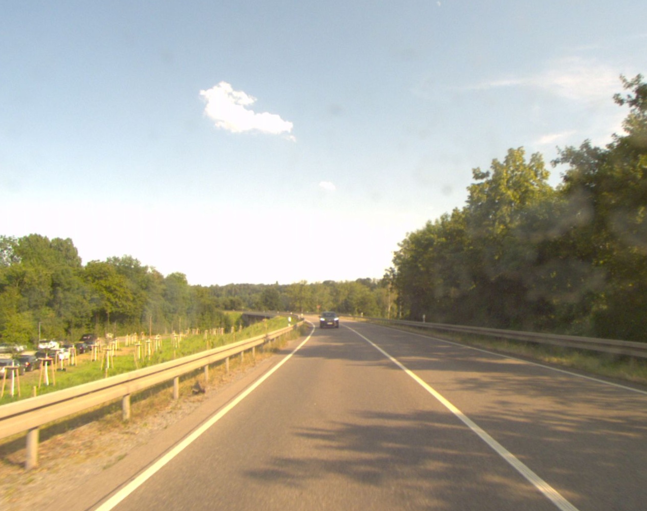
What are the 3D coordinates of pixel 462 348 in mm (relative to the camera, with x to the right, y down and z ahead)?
(6130, 4062, 19580)

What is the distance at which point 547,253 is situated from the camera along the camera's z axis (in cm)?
1983

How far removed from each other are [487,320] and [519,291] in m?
3.18

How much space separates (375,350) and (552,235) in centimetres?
906

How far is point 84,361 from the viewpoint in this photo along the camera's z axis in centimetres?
5110

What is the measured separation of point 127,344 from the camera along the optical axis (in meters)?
79.0

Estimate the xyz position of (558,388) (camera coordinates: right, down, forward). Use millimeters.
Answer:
(4953, 2776, 9187)

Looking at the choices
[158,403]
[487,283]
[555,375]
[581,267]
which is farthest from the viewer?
[487,283]

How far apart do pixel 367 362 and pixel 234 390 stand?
5900 millimetres

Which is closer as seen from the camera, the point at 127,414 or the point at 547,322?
the point at 127,414

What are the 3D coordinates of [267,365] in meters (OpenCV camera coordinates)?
(-1.83, 3.66, 15.04)

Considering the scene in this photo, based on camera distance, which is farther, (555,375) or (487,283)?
(487,283)

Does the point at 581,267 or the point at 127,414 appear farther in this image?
the point at 581,267

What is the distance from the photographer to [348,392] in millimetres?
9350

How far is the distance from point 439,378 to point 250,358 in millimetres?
8154

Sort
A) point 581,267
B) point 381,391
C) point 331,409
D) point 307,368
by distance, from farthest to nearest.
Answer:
point 581,267
point 307,368
point 381,391
point 331,409

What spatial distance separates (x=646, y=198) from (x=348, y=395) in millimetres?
8608

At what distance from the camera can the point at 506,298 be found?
84.5ft

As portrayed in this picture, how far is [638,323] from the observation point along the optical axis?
13494 mm

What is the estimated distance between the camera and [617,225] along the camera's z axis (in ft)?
42.8

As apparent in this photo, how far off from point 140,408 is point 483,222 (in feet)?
74.2

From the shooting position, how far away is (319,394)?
9.26m

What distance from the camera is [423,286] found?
1860 inches
